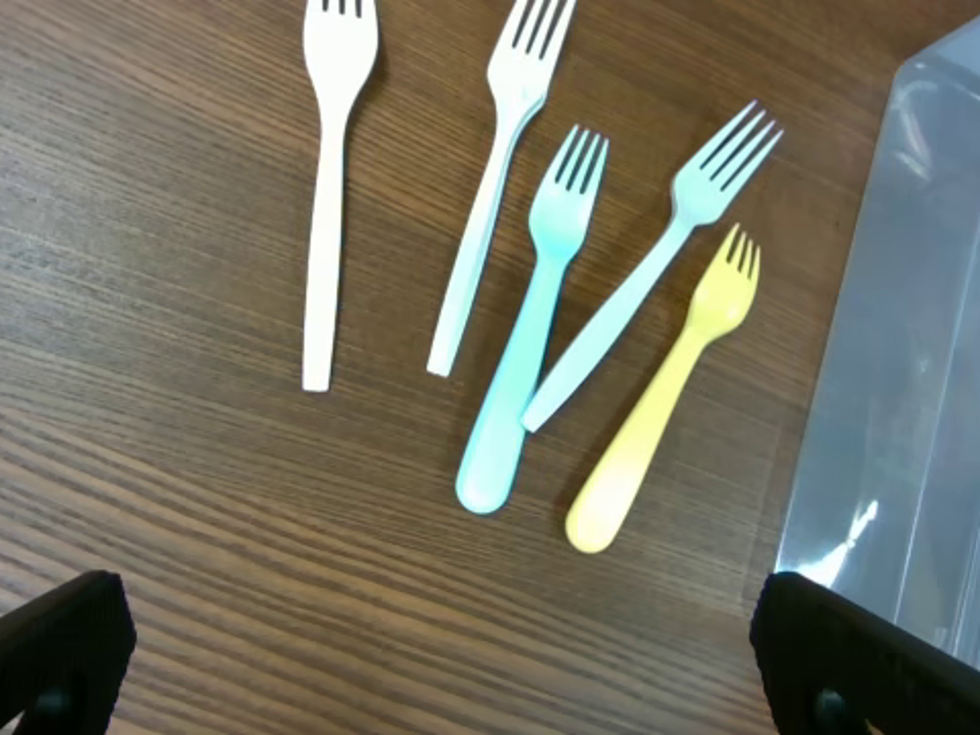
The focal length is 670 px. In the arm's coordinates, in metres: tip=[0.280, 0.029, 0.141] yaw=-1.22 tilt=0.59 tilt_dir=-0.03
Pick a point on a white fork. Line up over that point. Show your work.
White fork: at (339, 33)
Spot straight below the gripper: (341, 492)
Offset right in the picture ≈ -0.006 m
Offset up in the picture ≈ 0.170 m
Picture right, in the arm's axes = (cos(yaw), sin(yaw)) = (cos(-1.22), sin(-1.22)) = (0.344, -0.939)
Picture up, in the arm's axes = (-sin(yaw), cos(yaw)) = (0.939, 0.344)
Move = offset right × picture right + offset up × picture up = -0.006 × (0.344, -0.939) + 0.170 × (0.939, 0.344) = (0.158, 0.064) m
Target = tip + move = (0.280, 0.029) + (0.158, 0.064) = (0.438, 0.093) m
Distance to move = √(0.158² + 0.064²) = 0.170 m
Lined up before moving (within 0.02 m)? 0.170 ≥ 0.02, so no
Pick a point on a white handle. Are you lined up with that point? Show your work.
White handle: at (607, 323)
Spot straight below the gripper: (341, 492)
Offset right in the picture ≈ 0.105 m
Offset up in the picture ≈ 0.067 m
Picture right, in the arm's axes = (cos(yaw), sin(yaw)) = (cos(-1.22), sin(-1.22)) = (0.344, -0.939)
Picture up, in the arm's axes = (-sin(yaw), cos(yaw)) = (0.939, 0.344)
Move = offset right × picture right + offset up × picture up = 0.105 × (0.344, -0.939) + 0.067 × (0.939, 0.344) = (0.099, -0.076) m
Target = tip + move = (0.280, 0.029) + (0.099, -0.076) = (0.379, -0.047) m
Distance to move = √(0.099² + (-0.076)²) = 0.125 m
Lined up (within 0.02 m)? 0.125 ≥ 0.02, so no
